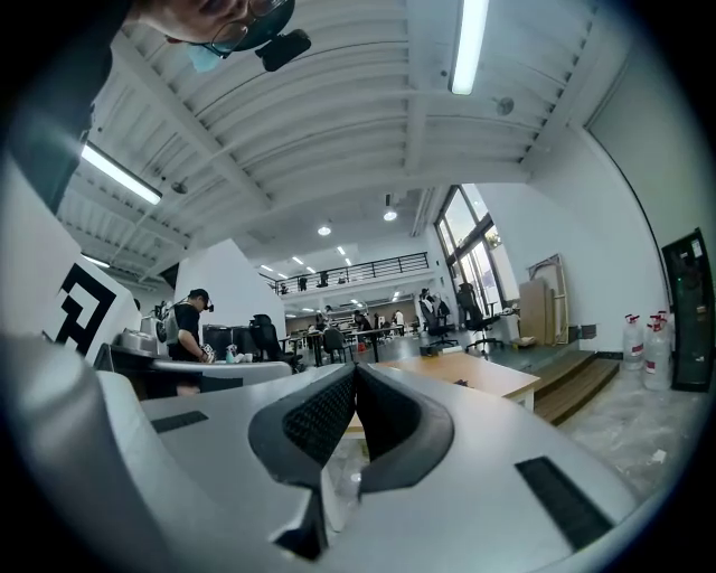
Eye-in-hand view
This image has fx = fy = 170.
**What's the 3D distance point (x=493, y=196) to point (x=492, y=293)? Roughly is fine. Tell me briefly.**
The straight-line distance between point (x=493, y=196) and point (x=492, y=293) is 2.4 meters.

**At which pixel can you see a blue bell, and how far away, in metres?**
I don't see the blue bell anywhere in the frame.

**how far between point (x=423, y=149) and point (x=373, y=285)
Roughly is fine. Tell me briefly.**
The real-world distance between point (x=423, y=149) and point (x=373, y=285) is approximately 4.9 meters.

